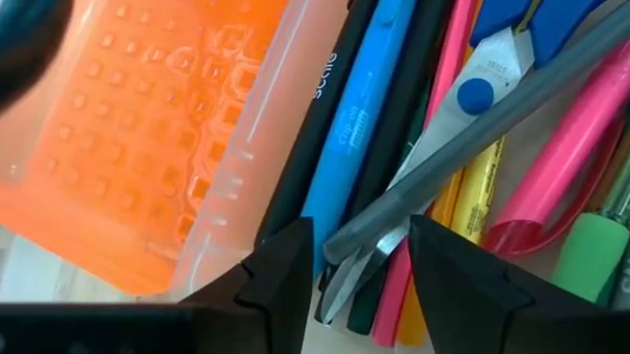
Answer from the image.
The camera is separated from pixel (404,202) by 11 cm.
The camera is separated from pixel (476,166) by 11 cm.
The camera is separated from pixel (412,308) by 11 cm.
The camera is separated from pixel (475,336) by 7 cm.
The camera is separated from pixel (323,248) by 11 cm.
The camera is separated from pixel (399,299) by 11 cm.
